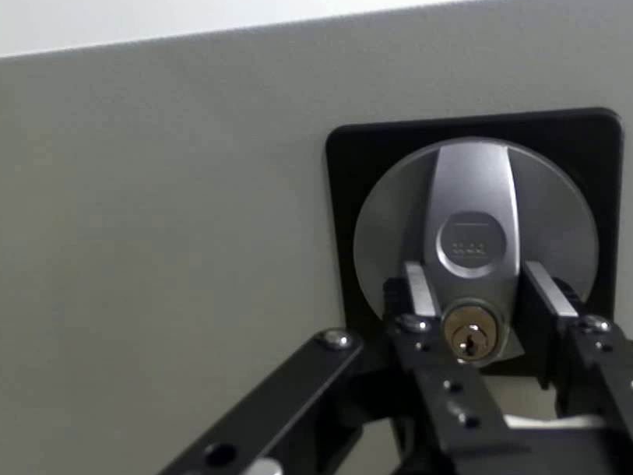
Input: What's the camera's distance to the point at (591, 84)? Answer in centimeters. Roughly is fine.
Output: 17 cm
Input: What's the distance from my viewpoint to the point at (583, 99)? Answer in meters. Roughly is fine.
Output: 0.17 m
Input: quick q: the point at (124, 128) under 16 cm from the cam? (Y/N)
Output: N
